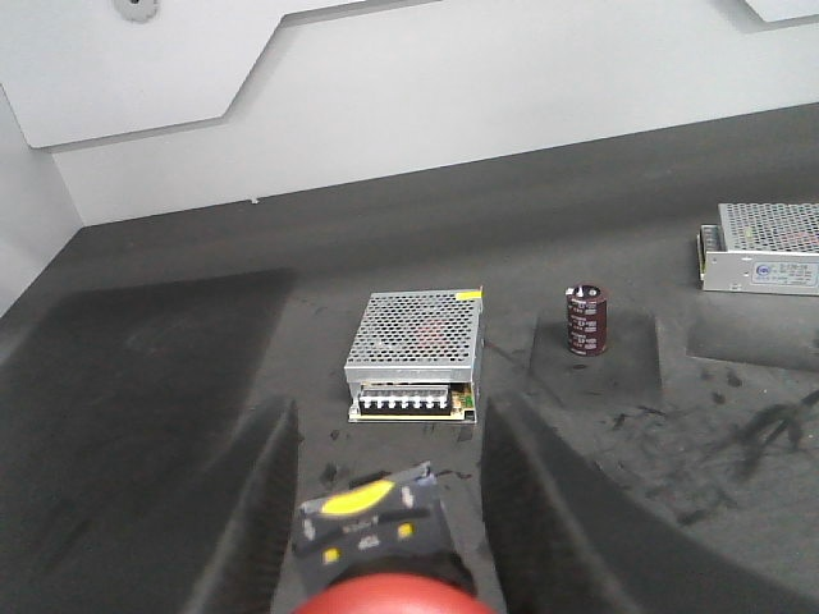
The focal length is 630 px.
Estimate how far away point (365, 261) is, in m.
0.70
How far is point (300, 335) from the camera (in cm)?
59.1
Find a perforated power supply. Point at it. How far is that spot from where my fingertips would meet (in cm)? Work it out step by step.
Where the fingertips would meet: at (394, 437), depth ~ 12.0 cm
Perforated power supply: at (413, 361), depth ~ 46.5 cm
Forward = object depth - fingertip depth = 46.5 - 12.0 = 34.5 cm
Right of the fingertips ~ 1.5 cm
Down from the fingertips ~ 3.0 cm
Distance = sqrt(forward**2 + right**2 + down**2) = sqrt(34.5**2 + 1.5**2 + 3.0**2) = 34.7 cm
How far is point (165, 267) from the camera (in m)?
0.77
